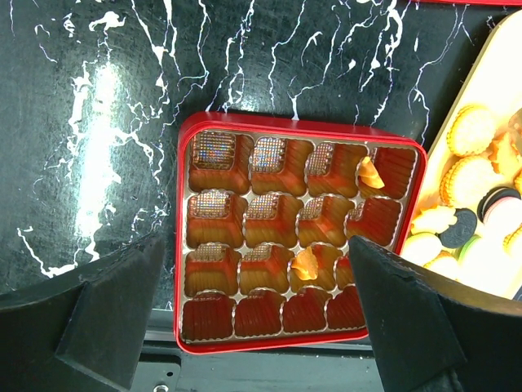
Q1. Looking at a transparency of this image from the side where it reads correctly, is the pink cookie at 502,220 to the right or left?
(a) left
(b) right
A1. (b) right

Q2. Going by the picture, should the black cookie at 457,234 be shifted left or right to make it more off-centre?
(a) left
(b) right
A2. (b) right

Q3. Quick one, camera's view: which side of the pink cookie at 502,220 is farther from the gripper, left or right?
(a) right
(b) left
A3. (a) right

